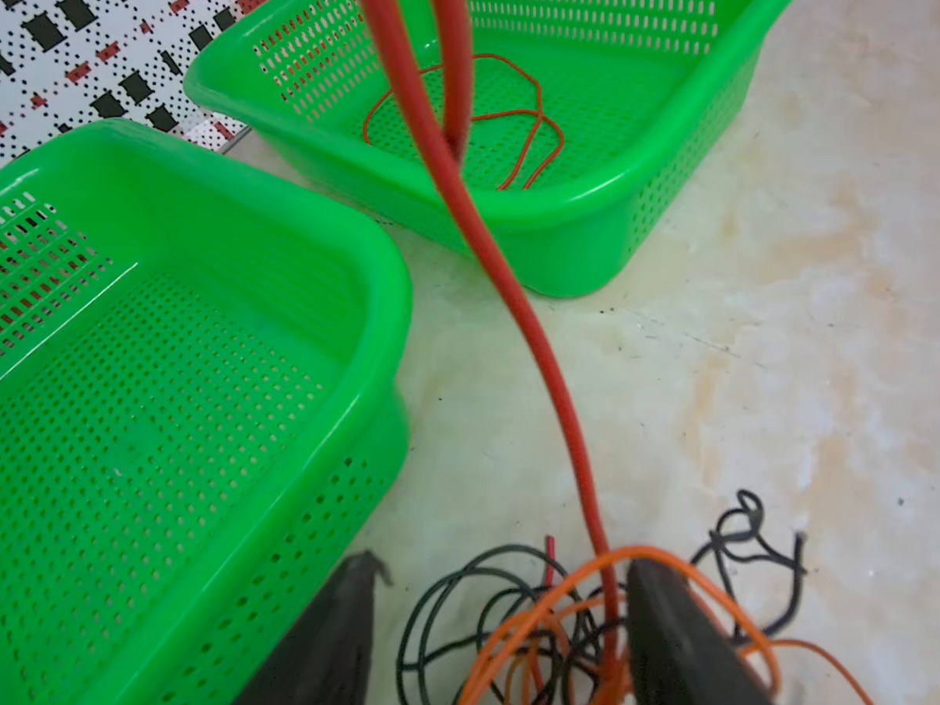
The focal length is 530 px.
How far across, left or right, is the green basket at <75, 418> from the jaws? Give it in centimetres. -> 26.1 cm left
What is the remaining forward travel for the fingers to reach the green basket at <75, 418>? Give it in centimetres. -> about 19.3 cm
